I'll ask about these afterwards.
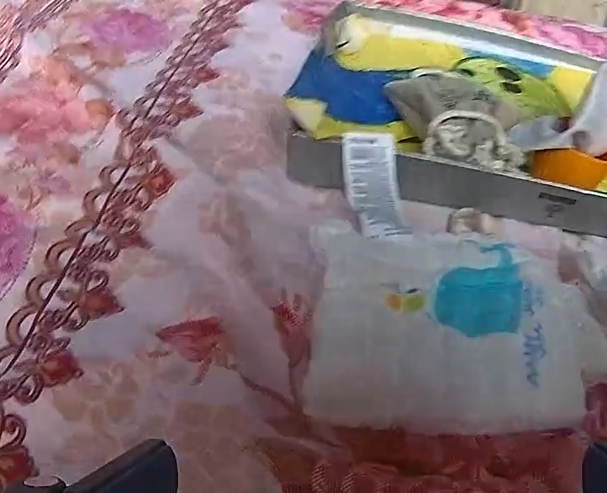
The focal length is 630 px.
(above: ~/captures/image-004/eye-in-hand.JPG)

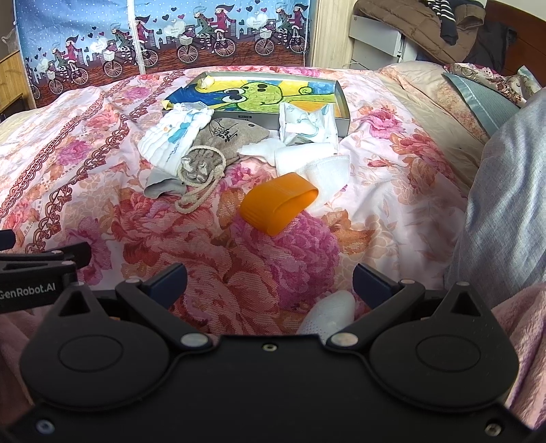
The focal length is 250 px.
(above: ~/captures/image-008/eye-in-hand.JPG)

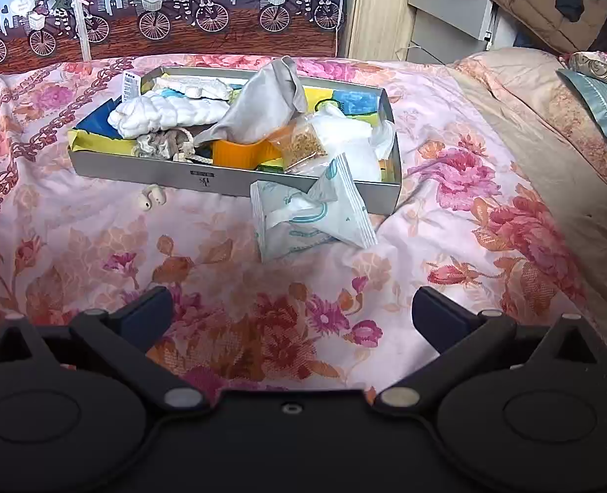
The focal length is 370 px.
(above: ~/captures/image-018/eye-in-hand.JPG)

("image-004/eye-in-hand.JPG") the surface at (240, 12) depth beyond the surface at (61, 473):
331 millimetres
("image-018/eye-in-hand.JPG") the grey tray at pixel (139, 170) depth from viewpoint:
320 millimetres
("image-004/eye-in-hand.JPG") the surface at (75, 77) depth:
421 millimetres
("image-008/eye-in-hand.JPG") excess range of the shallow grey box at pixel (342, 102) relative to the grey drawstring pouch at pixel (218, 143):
138 millimetres
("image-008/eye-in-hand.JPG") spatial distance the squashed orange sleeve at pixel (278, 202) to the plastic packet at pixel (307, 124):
181 millimetres
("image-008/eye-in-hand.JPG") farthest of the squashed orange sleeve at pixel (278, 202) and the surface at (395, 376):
the squashed orange sleeve at pixel (278, 202)
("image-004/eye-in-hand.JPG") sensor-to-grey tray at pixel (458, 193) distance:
360 millimetres
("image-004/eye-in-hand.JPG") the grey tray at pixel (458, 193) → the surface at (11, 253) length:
249 millimetres
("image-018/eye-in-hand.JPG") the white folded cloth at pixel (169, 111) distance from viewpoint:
309 millimetres
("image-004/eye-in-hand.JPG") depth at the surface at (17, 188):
328 millimetres
